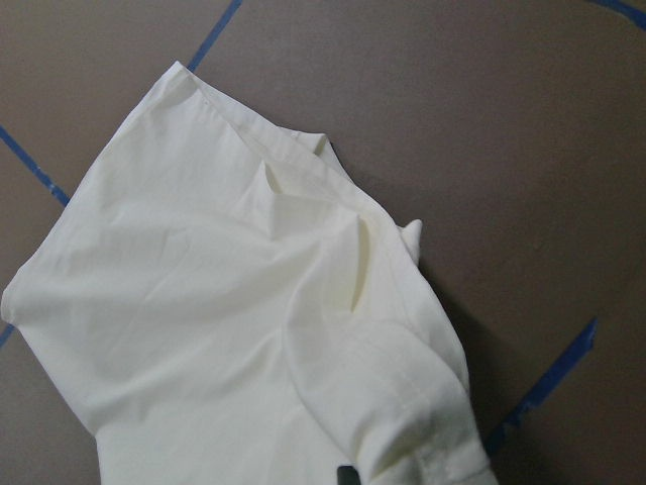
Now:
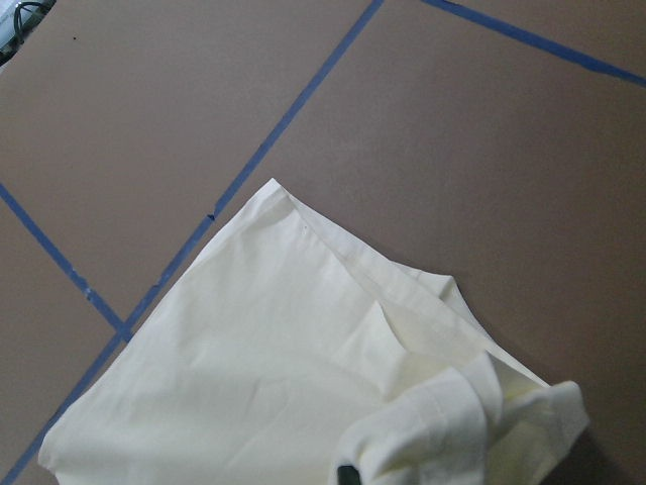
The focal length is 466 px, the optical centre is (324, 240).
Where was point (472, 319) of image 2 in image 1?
[341, 170]
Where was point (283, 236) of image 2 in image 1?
[187, 112]
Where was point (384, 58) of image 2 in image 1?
out of view
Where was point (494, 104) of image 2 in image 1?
out of view
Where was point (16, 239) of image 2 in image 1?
out of view
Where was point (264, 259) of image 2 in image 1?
[173, 133]
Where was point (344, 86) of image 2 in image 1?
out of view
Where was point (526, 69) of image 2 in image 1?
out of view
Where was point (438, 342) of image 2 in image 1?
[312, 190]
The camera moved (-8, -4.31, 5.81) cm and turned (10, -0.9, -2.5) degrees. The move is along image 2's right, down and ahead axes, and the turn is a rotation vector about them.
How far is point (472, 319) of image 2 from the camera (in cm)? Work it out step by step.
In image 1: (341, 170)
Lens distortion: small
Corrected for the turn = (341, 170) rotated by (-10, 0.9, 2.5) degrees = (349, 253)
Parallax in x = 349 - 472 = -123 px
Pixels from centre = 349 - 324 = 25 px
Depth = (focal length × move right - pixels from centre × move ahead) / parallax = (466 × (-8) - 25 × 5.81) / (-123) = (-3728 - 145.25) / (-123) = -3873.25 / (-123) = 31.5 cm
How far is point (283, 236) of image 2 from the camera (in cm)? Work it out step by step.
In image 1: (187, 112)
Lens distortion: small
Corrected for the turn = (187, 112) rotated by (-10, 0.9, 2.5) degrees = (203, 191)
Parallax in x = 203 - 283 = -80 px
Pixels from centre = 203 - 324 = -121 px
Depth = (focal length × move right - pixels from centre × move ahead) / parallax = (466 × (-8) - (-121) × 5.81) / (-80) = (-3728 - (-703.01)) / (-80) = -3024.99 / (-80) = 37.8 cm
